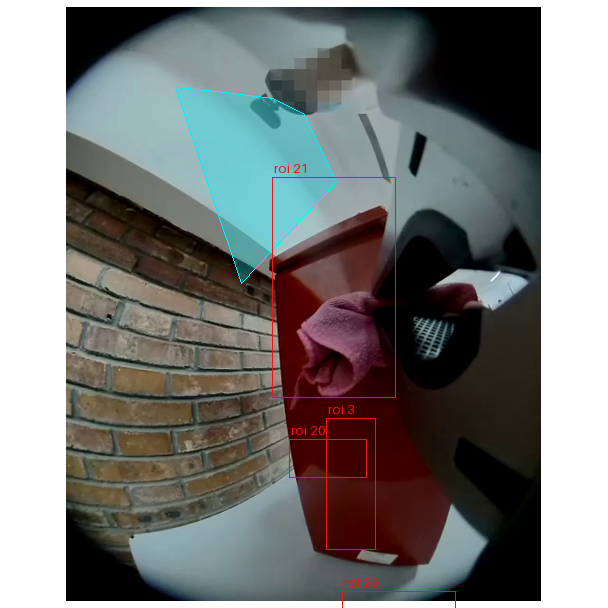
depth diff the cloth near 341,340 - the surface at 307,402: -39 mm
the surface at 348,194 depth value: 1694 mm
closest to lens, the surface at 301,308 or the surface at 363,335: the surface at 363,335
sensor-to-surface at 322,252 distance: 182 mm
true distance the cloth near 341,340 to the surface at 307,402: 95 mm
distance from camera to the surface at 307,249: 186 mm
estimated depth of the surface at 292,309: 185 mm
